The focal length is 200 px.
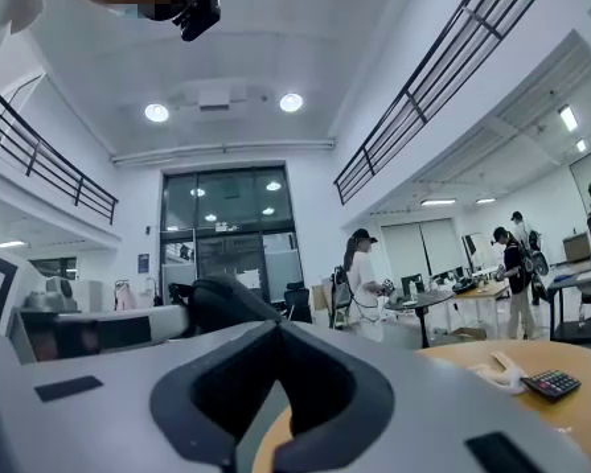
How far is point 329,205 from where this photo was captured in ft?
16.289

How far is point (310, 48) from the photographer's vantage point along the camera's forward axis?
2953mm

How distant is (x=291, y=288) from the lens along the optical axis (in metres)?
3.729

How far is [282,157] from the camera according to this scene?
5022 millimetres

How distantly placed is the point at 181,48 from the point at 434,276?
26.285 feet

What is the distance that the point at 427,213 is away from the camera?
5502mm

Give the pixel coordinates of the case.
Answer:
[217,303]

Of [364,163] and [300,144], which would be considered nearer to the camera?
[364,163]

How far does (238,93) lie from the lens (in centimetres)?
353.2

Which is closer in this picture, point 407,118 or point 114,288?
point 407,118

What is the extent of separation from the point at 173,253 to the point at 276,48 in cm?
495.3

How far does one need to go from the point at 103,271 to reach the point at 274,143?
5245mm

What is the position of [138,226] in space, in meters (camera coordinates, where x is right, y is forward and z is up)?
(-3.742, 3.973, 0.192)

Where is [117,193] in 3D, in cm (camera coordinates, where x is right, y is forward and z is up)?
(-456.2, 394.7, 104.7)

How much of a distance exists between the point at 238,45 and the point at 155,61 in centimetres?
164.7

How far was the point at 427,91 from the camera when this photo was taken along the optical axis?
6.867 feet

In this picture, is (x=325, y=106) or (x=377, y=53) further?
(x=325, y=106)

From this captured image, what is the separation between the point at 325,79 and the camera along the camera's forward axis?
12.037ft
